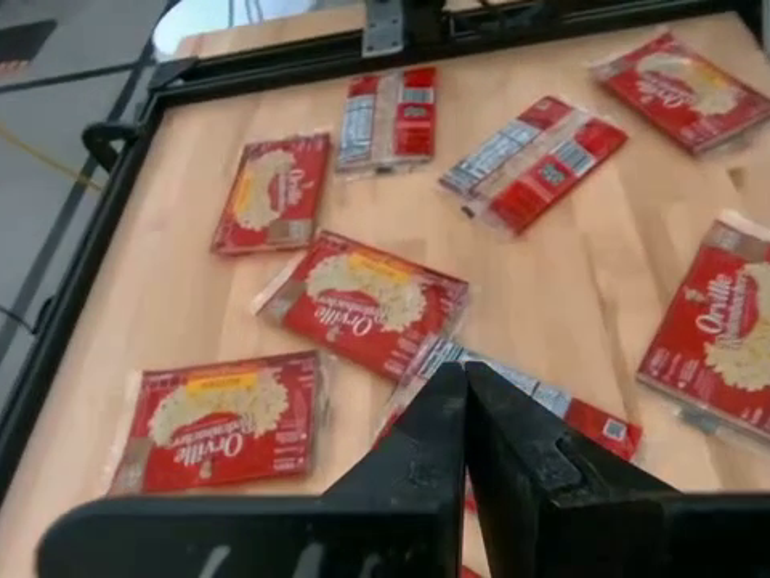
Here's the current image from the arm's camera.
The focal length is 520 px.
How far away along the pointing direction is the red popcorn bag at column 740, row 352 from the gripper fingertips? Roughly 234 millimeters.
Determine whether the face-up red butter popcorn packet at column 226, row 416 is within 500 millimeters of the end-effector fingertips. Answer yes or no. Yes.
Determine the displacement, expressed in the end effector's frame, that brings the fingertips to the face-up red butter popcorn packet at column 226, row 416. Left by 163 millimeters; down by 172 millimeters; forward by 251 millimeters.
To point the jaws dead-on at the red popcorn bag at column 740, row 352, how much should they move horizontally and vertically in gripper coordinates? Right by 215 millimeters; down by 108 millimeters.
